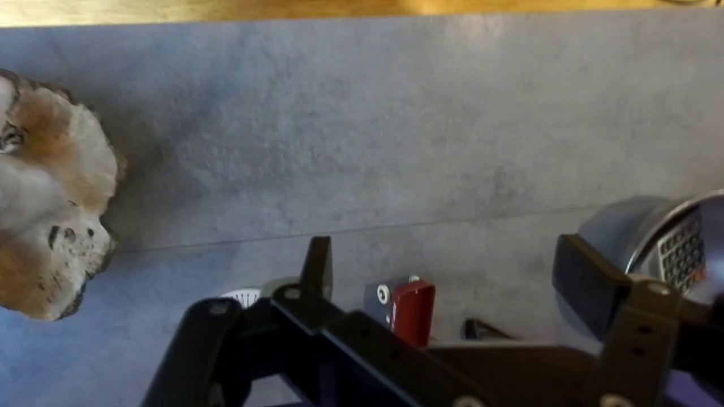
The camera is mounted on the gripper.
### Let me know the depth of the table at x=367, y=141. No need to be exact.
~0.44 m

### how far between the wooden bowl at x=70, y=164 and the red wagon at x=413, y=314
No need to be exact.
~0.37 m

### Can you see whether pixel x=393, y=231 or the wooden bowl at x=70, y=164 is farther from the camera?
Pixel x=393, y=231

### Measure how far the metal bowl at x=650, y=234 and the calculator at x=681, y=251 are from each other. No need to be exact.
~0.07 m

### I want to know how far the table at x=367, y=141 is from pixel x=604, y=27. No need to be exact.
~0.28 m

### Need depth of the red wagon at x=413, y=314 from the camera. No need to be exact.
~0.45 m

